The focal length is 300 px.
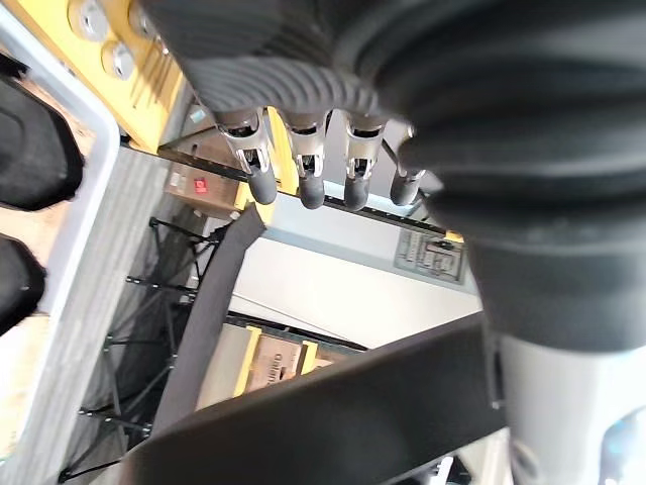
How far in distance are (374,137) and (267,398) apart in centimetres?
11.7

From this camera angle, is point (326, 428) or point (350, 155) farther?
point (350, 155)

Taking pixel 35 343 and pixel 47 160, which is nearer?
pixel 47 160

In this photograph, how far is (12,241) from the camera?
34.6 centimetres

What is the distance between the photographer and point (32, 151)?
321mm

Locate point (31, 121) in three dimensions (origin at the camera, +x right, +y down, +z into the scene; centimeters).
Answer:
(-31.5, -13.6, 31.4)

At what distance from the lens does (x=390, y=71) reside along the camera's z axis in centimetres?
5.9

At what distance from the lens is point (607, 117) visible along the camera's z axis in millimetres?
41

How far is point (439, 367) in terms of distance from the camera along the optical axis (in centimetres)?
10.5

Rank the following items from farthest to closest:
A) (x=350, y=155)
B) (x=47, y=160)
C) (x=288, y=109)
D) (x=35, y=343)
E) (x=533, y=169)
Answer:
(x=35, y=343) → (x=47, y=160) → (x=350, y=155) → (x=288, y=109) → (x=533, y=169)

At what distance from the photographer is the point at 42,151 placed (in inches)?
13.22

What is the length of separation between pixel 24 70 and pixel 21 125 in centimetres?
8.8

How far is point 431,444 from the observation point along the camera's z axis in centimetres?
9.6

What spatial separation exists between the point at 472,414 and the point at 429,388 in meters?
0.017

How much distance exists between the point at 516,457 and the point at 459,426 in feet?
0.113

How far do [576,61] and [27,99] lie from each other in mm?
460

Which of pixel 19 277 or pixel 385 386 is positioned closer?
pixel 385 386

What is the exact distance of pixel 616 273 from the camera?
45mm

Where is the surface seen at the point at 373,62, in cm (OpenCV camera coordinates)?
(0.8, -3.7, 5.9)

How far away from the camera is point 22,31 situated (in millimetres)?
312

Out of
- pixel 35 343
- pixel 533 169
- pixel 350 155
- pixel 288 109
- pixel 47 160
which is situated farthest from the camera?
pixel 35 343

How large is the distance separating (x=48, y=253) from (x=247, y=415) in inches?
19.36

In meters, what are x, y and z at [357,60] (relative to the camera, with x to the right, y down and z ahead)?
(0.005, -0.039, 0.061)
